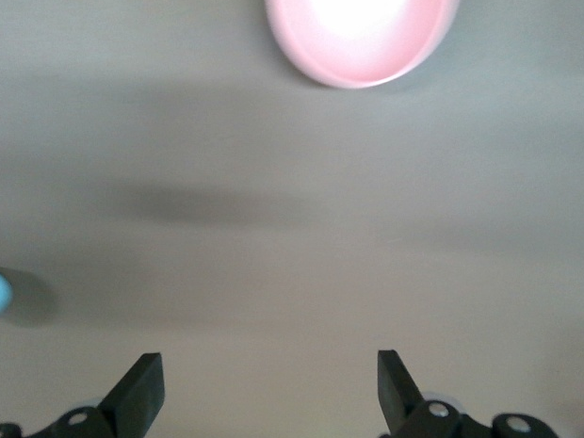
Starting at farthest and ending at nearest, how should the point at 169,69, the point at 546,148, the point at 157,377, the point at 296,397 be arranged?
the point at 296,397
the point at 546,148
the point at 169,69
the point at 157,377

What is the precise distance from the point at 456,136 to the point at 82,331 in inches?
18.69

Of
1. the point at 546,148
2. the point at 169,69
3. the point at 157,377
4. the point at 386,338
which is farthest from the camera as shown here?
the point at 386,338

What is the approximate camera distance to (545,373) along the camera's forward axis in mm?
463

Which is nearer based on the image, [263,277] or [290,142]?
[290,142]

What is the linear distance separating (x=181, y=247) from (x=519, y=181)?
0.363 metres

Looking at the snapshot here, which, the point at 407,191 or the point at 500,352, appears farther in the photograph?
the point at 500,352

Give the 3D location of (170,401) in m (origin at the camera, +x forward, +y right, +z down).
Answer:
(0.479, -0.160, 0.242)

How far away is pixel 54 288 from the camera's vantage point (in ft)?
1.366

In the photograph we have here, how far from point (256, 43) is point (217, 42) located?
0.035 m

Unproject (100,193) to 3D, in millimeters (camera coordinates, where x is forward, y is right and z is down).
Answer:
(377, -198, -26)

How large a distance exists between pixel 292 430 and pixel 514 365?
0.307 meters

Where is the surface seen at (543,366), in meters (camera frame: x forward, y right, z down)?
(0.459, 0.323, 0.191)

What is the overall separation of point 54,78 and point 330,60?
254 mm

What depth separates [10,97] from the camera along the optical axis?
343 mm

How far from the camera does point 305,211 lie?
383mm

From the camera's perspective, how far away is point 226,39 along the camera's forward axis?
325 mm

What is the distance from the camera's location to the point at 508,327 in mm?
436

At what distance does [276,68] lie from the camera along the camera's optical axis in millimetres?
334

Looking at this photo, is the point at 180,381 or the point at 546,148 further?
the point at 180,381

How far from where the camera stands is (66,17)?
0.320 meters

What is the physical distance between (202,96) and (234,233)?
14.1 centimetres

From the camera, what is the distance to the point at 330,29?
12.30 inches
